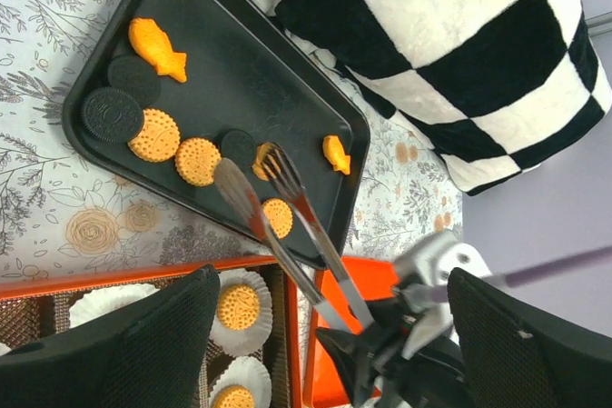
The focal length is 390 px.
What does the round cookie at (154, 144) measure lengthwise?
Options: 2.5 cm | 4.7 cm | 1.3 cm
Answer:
4.7 cm
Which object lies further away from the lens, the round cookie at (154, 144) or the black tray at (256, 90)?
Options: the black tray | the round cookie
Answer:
the black tray
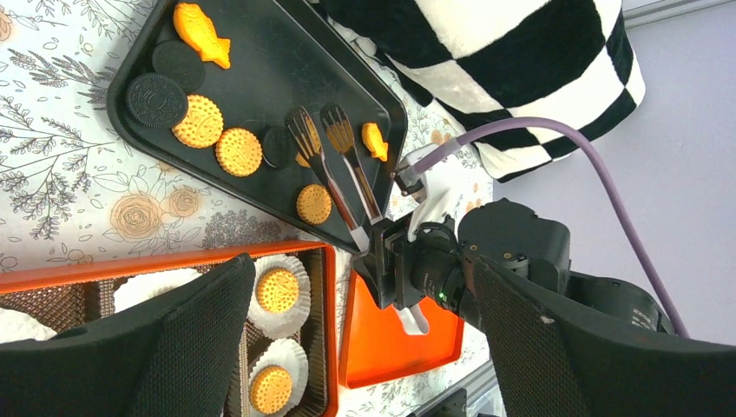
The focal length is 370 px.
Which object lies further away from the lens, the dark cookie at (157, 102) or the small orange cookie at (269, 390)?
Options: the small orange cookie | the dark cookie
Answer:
the small orange cookie
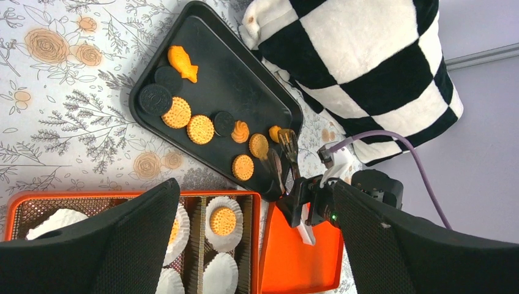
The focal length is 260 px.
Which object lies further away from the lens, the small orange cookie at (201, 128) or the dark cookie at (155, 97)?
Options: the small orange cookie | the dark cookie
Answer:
the small orange cookie
